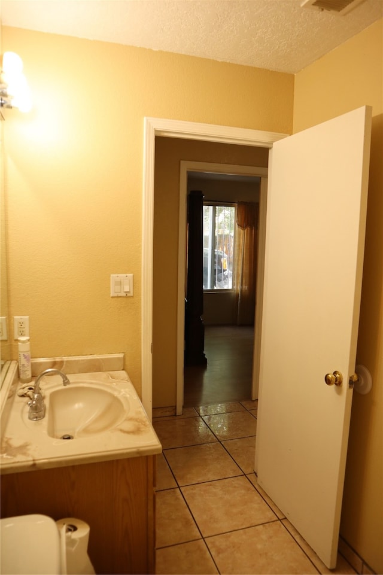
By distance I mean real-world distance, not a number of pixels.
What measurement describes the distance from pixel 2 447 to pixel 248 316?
608cm

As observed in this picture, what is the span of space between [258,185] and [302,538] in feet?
18.7

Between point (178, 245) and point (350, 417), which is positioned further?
point (178, 245)

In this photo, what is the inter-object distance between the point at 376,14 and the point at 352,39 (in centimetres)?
19

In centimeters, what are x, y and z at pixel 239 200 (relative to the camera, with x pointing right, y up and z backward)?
(85, 157, -673)

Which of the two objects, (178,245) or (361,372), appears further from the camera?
(178,245)

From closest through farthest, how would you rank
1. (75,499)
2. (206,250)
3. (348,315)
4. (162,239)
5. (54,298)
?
(75,499), (348,315), (54,298), (162,239), (206,250)

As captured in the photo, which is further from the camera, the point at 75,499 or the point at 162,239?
the point at 162,239

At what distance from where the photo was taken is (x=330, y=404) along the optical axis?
1723mm

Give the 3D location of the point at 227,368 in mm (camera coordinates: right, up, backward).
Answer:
(441, -1000, -4648)

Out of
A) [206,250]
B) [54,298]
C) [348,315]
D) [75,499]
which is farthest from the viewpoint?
[206,250]

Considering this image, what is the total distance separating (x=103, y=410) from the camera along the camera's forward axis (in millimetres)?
1776

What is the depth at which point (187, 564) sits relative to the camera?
1.76 m

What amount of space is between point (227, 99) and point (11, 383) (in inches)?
71.4

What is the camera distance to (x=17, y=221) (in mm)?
1827

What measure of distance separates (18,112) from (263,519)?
8.00 feet

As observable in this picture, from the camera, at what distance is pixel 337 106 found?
1.87 metres

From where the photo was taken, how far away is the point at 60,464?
1.26 metres

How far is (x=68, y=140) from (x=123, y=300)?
2.80 feet

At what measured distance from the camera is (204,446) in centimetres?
279

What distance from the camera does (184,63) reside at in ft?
6.50

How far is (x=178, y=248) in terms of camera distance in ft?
10.3

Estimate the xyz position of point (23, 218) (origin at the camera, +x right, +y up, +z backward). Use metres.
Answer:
(-0.82, 0.34, -1.83)
